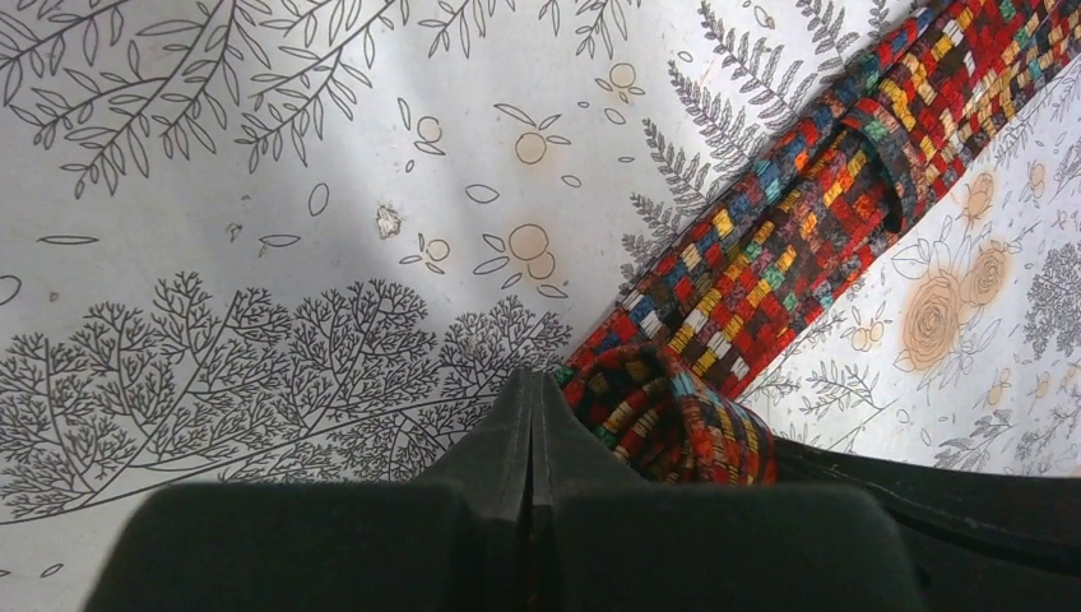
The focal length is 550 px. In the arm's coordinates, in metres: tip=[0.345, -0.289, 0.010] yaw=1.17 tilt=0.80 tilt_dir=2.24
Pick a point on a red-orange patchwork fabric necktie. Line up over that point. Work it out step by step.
Red-orange patchwork fabric necktie: pixel (887, 139)
Going straight down, the gripper lands at: (527, 376)
Gap right in the image ≈ 0.122 m
Gap up in the image ≈ 0.069 m
Image right, in the arm's axes = (cos(yaw), sin(yaw)) = (cos(1.17), sin(1.17)) = (0.390, 0.921)
Image up, in the arm's axes = (-sin(yaw), cos(yaw)) = (-0.921, 0.390)
Move = gap right · image right + gap up · image up = 0.122 · (0.390, 0.921) + 0.069 · (-0.921, 0.390) = (-0.016, 0.139) m
Target = tip + move = (0.345, -0.289) + (-0.016, 0.139) = (0.329, -0.150) m
Length of the move = √((-0.016)² + 0.139²) = 0.140 m
Lined up before moving (within 0.02 m)? 0.140 ≥ 0.02, so no
